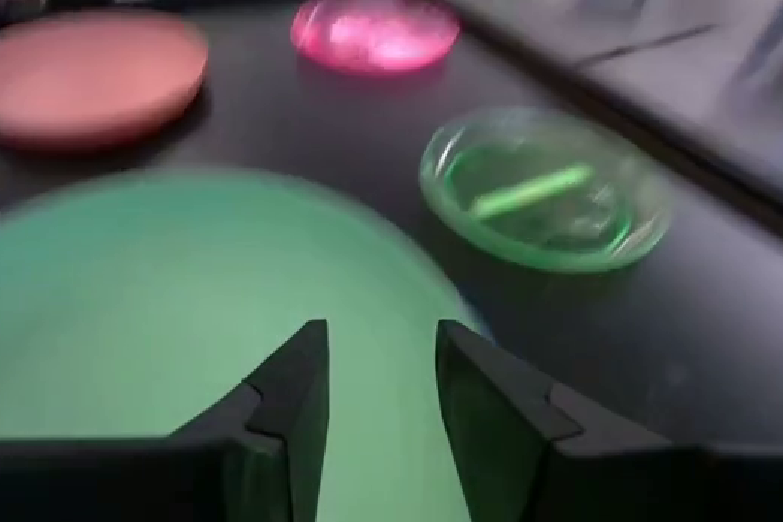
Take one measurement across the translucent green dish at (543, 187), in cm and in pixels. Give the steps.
Physical size ≈ 15.9 cm
Edges: (424, 153), (667, 226)
Apparent size = √((667 − 424)² + (226 − 153)²) = 254 px
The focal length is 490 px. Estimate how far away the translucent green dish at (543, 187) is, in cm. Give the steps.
Depth = focal length × physical size / apparent size = 490 × 15.9 / 254 = 30.7 cm
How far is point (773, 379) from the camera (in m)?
0.233
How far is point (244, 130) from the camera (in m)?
0.370
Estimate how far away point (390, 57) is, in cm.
45.5
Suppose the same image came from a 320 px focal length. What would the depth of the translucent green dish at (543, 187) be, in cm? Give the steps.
Depth = focal length × physical size / apparent size = 320 × 15.9 / 254 = 20.0 cm
